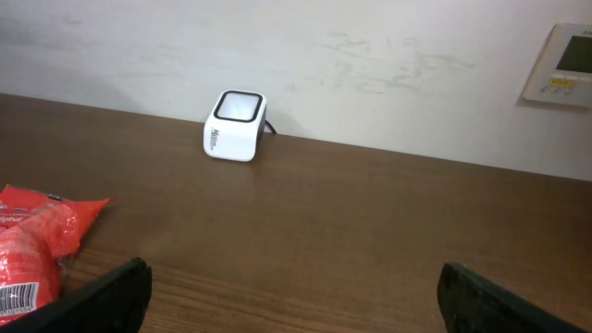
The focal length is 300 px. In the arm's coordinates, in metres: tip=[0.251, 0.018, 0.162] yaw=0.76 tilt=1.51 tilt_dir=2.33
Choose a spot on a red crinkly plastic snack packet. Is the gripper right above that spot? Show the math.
Red crinkly plastic snack packet: pixel (46, 221)
Going straight down, the gripper lands: below the picture
Error right in the picture ≈ -0.225 m
Error up in the picture ≈ 0.153 m
Picture right, in the arm's axes = (cos(yaw), sin(yaw)) = (cos(0.76), sin(0.76)) = (0.725, 0.689)
Picture up, in the arm's axes = (-sin(yaw), cos(yaw)) = (-0.689, 0.725)
Move = error right × picture right + error up × picture up = -0.225 × (0.725, 0.689) + 0.153 × (-0.689, 0.725) = (-0.269, -0.044) m
Target = tip + move = (0.251, 0.018) + (-0.269, -0.044) = (-0.018, -0.026) m
Length of the move = √((-0.269)² + (-0.044)²) = 0.273 m
Lined up (within 0.02 m)? 0.273 ≥ 0.02, so no
